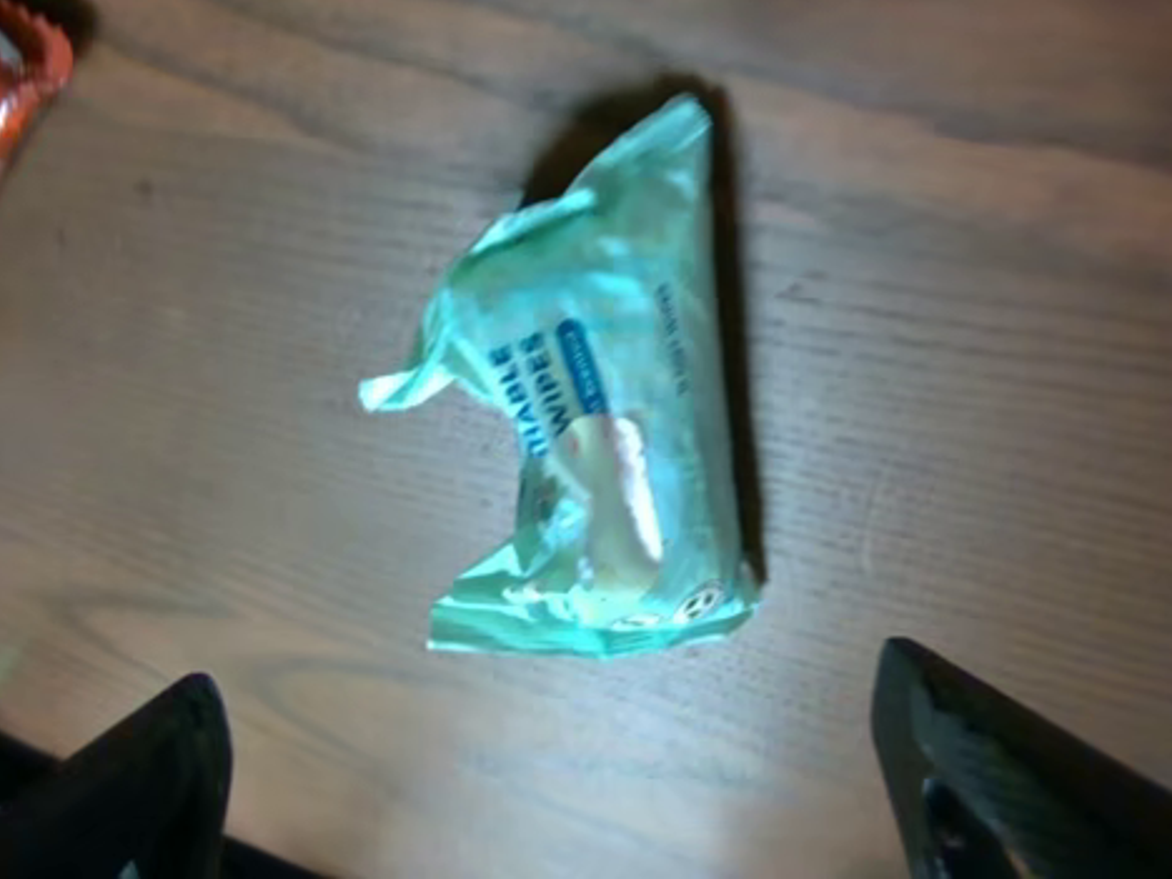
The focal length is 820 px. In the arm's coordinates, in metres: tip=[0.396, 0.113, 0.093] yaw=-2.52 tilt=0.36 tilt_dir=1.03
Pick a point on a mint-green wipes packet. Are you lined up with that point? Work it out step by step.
Mint-green wipes packet: at (569, 319)
Going straight down, the gripper lands at: (650, 423)
Gap right in the picture ≈ -0.016 m
Gap up in the picture ≈ 0.019 m
Picture right, in the arm's axes = (cos(yaw), sin(yaw)) = (cos(-2.52), sin(-2.52)) = (-0.813, -0.582)
Picture up, in the arm's axes = (-sin(yaw), cos(yaw)) = (0.582, -0.813)
Move = gap right × picture right + gap up × picture up = -0.016 × (-0.813, -0.582) + 0.019 × (0.582, -0.813) = (0.024, -0.006) m
New position = tip + move = (0.396, 0.113) + (0.024, -0.006) = (0.420, 0.107) m
Distance to move = √(0.024² + (-0.006)²) = 0.025 m
Lined up (within 0.02 m)? 0.025 ≥ 0.02, so no
